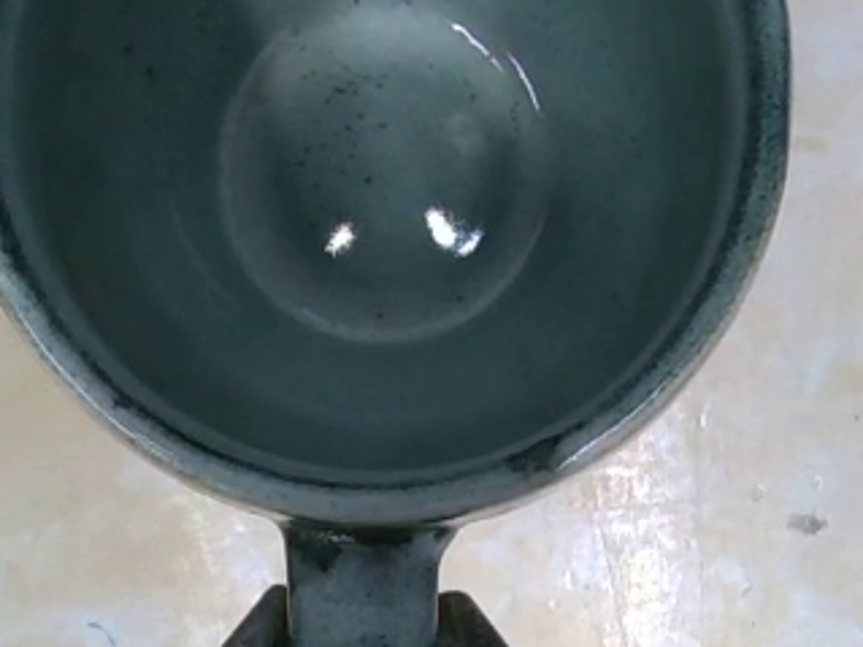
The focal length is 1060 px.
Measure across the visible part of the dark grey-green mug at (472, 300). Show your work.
Physical size: about 7.3 cm
Opposite edges: (4, 300), (737, 300)
Size in the image = 737 - 4 = 733 px
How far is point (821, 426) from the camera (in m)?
0.201
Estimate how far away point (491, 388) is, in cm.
12.3
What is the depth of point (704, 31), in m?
0.110
